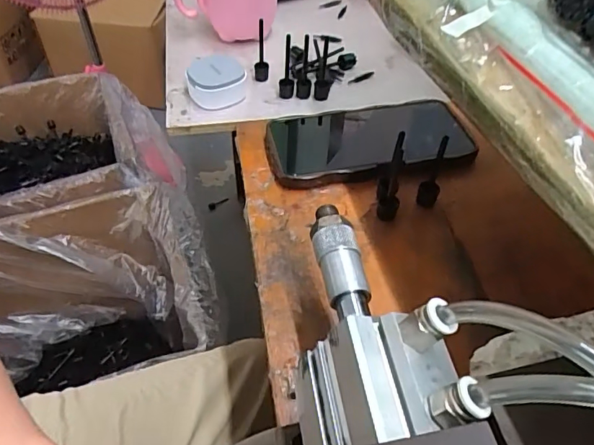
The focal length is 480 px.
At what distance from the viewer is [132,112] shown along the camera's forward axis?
3.326 feet

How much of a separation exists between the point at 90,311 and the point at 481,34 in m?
0.812

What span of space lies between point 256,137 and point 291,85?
7.2cm

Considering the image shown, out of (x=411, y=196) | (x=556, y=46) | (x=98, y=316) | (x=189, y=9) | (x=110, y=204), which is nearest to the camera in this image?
(x=556, y=46)

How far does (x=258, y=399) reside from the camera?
450 mm

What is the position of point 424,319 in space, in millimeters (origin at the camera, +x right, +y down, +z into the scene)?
(49, 38, 195)

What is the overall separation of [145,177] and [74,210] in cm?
13.2

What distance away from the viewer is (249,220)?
36.2 centimetres

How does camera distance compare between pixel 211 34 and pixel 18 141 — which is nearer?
pixel 211 34

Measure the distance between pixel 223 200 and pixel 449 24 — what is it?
3.631ft

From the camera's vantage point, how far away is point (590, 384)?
0.162 meters

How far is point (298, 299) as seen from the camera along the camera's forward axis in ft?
1.041

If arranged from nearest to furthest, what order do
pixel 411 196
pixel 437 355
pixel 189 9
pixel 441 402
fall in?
pixel 441 402, pixel 437 355, pixel 411 196, pixel 189 9

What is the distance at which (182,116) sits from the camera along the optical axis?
44.1 centimetres

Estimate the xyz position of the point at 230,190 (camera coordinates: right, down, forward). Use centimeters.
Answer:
(-19.4, -9.3, 136.2)

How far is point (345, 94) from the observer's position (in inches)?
18.54

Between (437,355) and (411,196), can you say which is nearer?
(437,355)

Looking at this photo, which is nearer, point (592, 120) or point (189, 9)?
point (592, 120)

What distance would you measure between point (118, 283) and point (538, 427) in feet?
2.196

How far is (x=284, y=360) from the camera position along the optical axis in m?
0.292

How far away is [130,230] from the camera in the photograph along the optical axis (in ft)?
2.482

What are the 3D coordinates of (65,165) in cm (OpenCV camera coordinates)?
(-45.6, -11.3, 90.8)

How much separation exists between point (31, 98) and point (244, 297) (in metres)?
0.638
